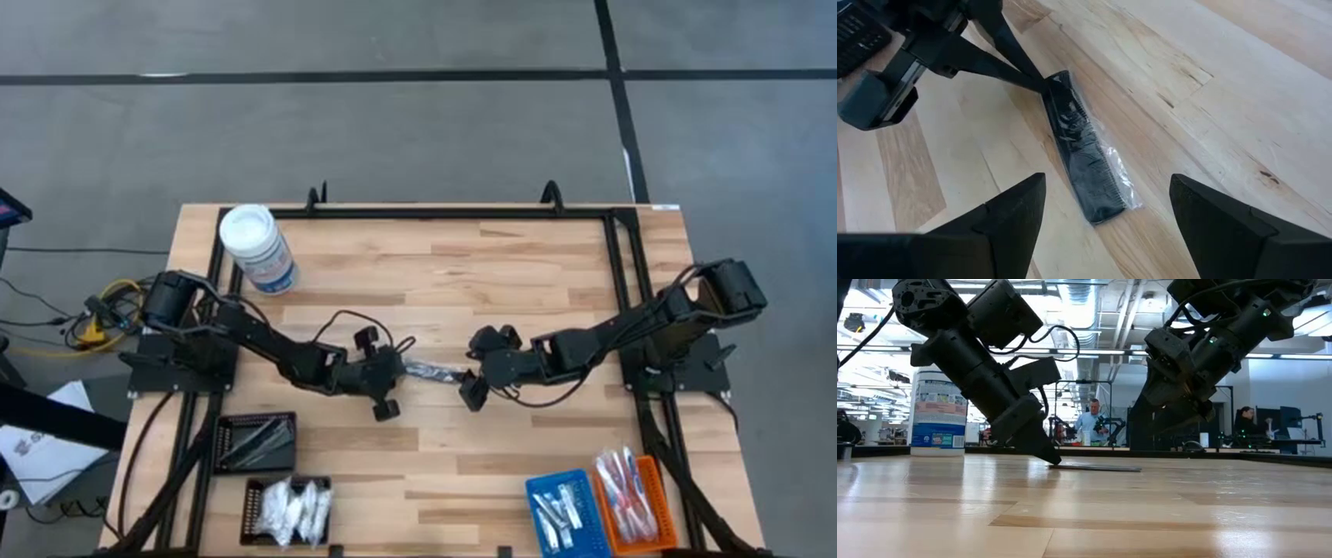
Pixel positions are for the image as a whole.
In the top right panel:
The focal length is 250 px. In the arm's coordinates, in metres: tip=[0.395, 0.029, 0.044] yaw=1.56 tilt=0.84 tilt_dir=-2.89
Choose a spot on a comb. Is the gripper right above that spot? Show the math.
Comb: at (1083, 161)
Spot straight below the gripper: (1128, 208)
Gap right in the picture ≈ -0.028 m
Gap up in the picture ≈ 0.034 m
Picture right, in the arm's axes = (cos(yaw), sin(yaw)) = (cos(1.56), sin(1.56)) = (0.011, 1.000)
Picture up, in the arm's axes = (-sin(yaw), cos(yaw)) = (-1.000, 0.011)
Move = gap right × picture right + gap up × picture up = -0.028 × (0.011, 1.000) + 0.034 × (-1.000, 0.011) = (-0.034, -0.028) m
Goal = tip + move = (0.395, 0.029) + (-0.034, -0.028) = (0.361, 0.001) m
Distance to move = √((-0.034)² + (-0.028)²) = 0.044 m
Lined up (within 0.02 m)? 0.044 ≥ 0.02, so no
